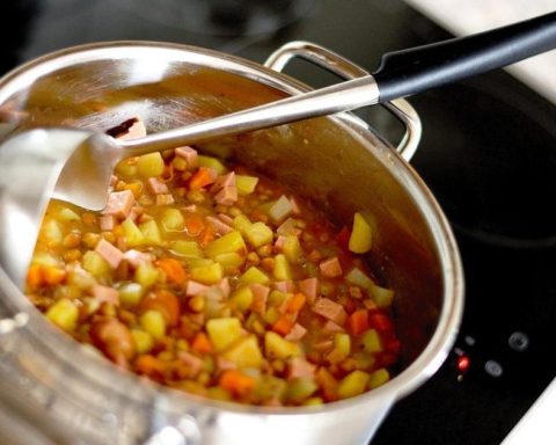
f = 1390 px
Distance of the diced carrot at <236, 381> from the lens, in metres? About 0.673m
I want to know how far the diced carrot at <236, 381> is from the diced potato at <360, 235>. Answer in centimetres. About 15.6cm
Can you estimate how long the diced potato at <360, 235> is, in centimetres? About 2.3cm
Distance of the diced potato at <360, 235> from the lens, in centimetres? About 79.5cm
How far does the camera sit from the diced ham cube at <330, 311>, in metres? About 0.749m
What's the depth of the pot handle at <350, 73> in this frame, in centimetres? About 75.2cm
